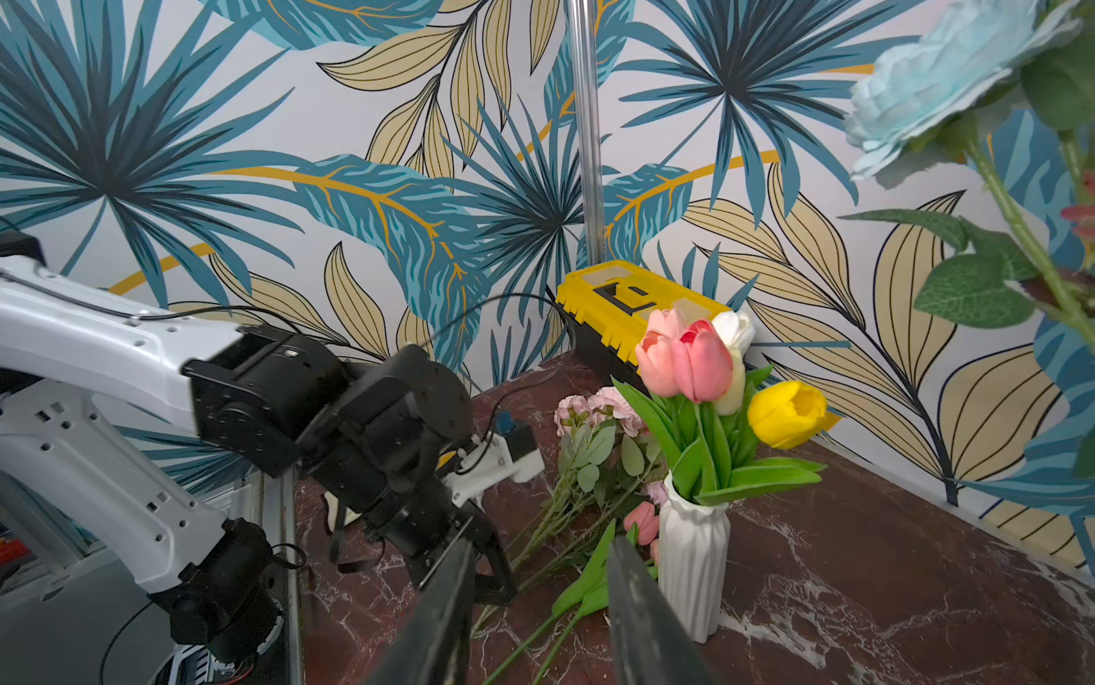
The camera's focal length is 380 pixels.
<question>In the OpenGL convention, where the camera looks down the negative z axis, which object has a z value nearer to zero, the wallpaper at (728, 158) or the yellow tulip at (789, 407)?</question>
<answer>the yellow tulip</answer>
<question>Assuming identical actual sizes, which would cover more pixels: the bloom at (933, 77) or the coral-pink fabric tulip at (640, 517)?</question>
<answer>the bloom</answer>
<question>To reach the bloom at (933, 77) starting at the pink tulip at (701, 355), which would be the wrong way to move in the image, left or right?</question>
<answer>left</answer>
<question>If a zoomed-in crop is centered on the coral-pink fabric tulip at (640, 517) and I want it on the bloom at (933, 77) instead, which way do I slide the crop, left or right?</question>
<answer>right</answer>
<question>Suppose a lens blur is added that grows stronger with distance from the camera. Which of the yellow tulip at (789, 407) or the wallpaper at (728, 158) would be more blurred?</question>
<answer>the wallpaper</answer>
